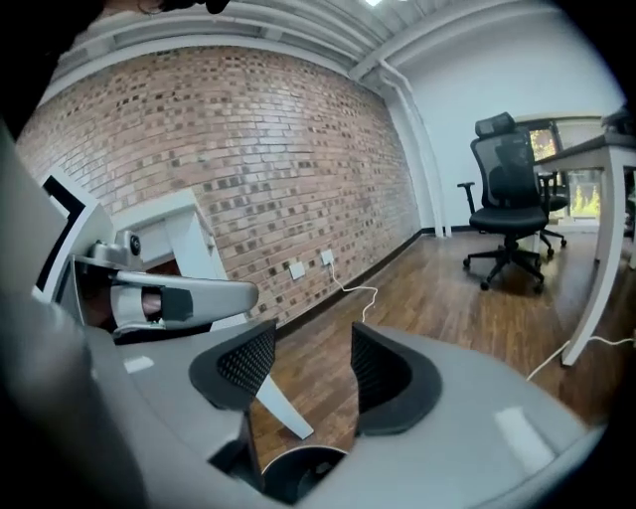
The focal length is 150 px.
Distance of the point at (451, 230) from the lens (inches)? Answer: From the viewpoint of this photo, the point at (451, 230) is 64 in away.
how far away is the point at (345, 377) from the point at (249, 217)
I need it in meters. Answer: From the point at (249, 217) to the point at (345, 377) it is 0.87 m.
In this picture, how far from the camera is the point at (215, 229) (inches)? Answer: The camera sees the point at (215, 229) at a depth of 26 in.
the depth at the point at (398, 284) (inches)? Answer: The point at (398, 284) has a depth from the camera of 41 in.
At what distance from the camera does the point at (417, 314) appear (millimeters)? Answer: The depth of the point at (417, 314) is 696 mm.
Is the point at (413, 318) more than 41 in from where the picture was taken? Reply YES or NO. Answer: NO
